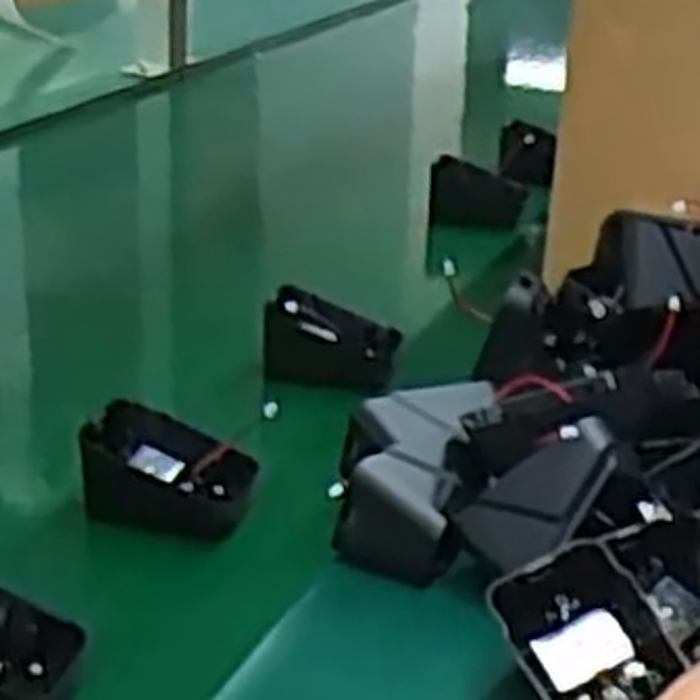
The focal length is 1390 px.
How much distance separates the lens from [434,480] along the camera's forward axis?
0.517 m

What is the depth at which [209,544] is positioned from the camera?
0.563 meters

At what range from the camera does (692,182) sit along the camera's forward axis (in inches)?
26.27

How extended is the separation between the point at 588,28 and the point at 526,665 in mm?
333

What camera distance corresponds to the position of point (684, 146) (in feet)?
2.172

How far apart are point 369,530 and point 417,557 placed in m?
0.020

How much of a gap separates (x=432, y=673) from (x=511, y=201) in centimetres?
54.9

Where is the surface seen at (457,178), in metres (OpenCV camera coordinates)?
(0.074, -0.118, 0.961)

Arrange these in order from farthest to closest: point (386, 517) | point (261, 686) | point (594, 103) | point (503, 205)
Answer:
point (503, 205)
point (594, 103)
point (386, 517)
point (261, 686)

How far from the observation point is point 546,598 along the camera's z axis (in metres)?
0.453

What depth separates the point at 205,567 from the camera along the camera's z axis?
0.558 m

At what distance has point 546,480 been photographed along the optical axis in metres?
0.483

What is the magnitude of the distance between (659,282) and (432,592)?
17.9cm

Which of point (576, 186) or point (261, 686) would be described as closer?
point (261, 686)

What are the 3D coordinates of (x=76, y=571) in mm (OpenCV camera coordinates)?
(-108, 88, 548)

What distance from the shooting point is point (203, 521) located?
550mm

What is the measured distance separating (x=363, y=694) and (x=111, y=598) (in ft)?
0.418

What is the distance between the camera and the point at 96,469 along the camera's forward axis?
0.546m

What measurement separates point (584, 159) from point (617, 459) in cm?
22.5

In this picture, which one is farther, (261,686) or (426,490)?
(426,490)

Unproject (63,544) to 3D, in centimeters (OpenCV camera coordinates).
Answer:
(-11.6, 7.9, 56.1)

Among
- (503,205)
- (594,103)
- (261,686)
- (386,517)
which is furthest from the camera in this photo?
(503,205)

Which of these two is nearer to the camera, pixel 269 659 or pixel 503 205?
pixel 269 659
